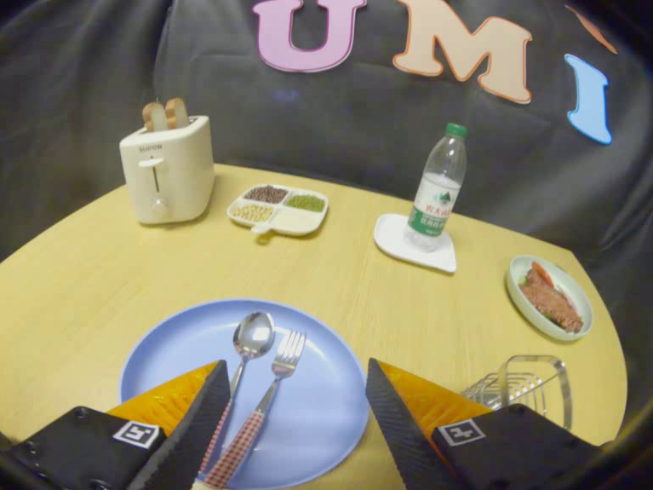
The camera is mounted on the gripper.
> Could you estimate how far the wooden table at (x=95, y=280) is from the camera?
Roughly 0.283 m from the viewpoint.
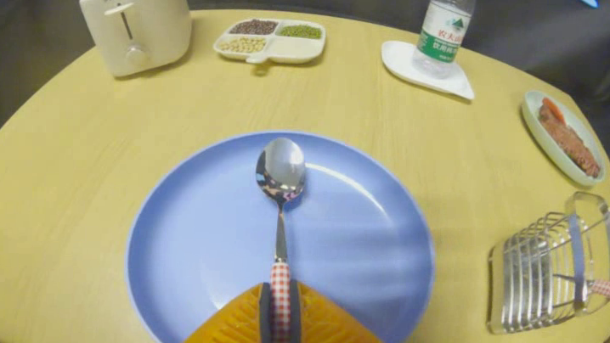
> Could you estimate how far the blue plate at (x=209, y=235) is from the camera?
Roughly 0.189 m from the viewpoint.
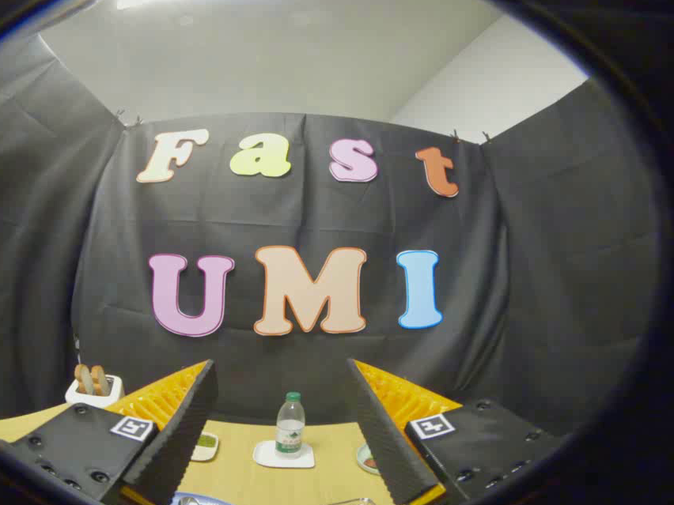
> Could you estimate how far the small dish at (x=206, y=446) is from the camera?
Roughly 0.377 m from the viewpoint.
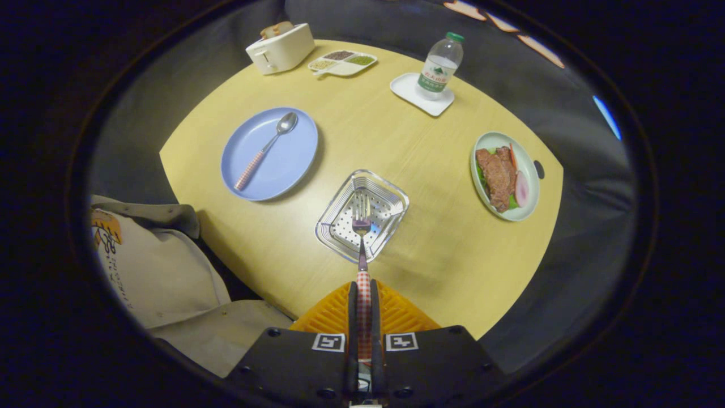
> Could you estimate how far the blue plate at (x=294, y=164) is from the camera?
Roughly 0.304 m from the viewpoint.
